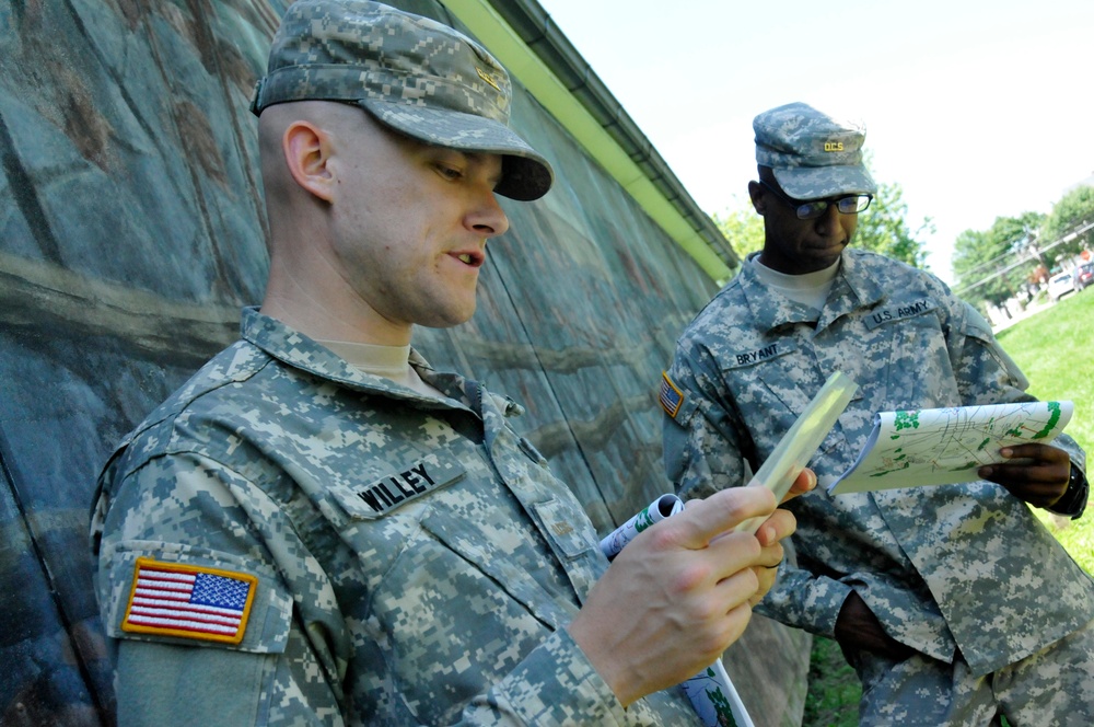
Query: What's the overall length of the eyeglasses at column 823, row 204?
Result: Approx. 0.5 feet
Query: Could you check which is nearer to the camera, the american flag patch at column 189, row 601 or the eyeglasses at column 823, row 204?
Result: The american flag patch
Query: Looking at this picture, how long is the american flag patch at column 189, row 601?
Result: Approx. 0.3 feet
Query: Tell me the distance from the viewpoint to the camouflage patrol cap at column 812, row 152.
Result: Approx. 6.5 feet
